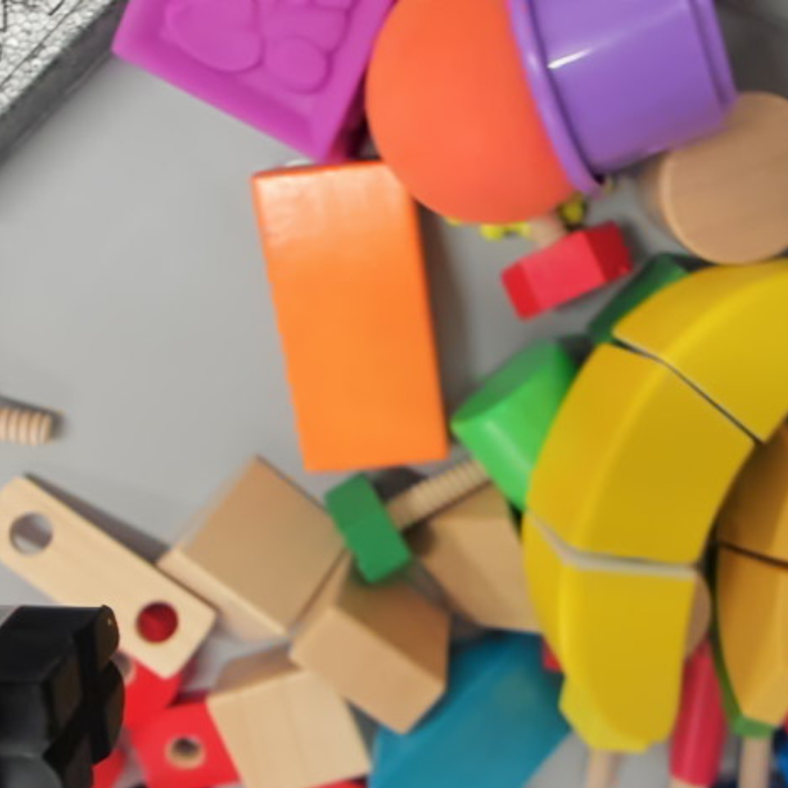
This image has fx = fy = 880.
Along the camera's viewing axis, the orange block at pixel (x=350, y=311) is 25.4 centimeters out.
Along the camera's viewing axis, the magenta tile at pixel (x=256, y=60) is 20.6 centimeters out.
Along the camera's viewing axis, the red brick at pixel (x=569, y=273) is 23.6 centimeters out.
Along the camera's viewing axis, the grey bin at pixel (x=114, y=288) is 27.4 centimeters out.
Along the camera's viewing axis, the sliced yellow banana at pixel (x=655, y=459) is 21.2 centimeters out.
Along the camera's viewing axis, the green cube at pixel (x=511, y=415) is 24.2 centimeters out.
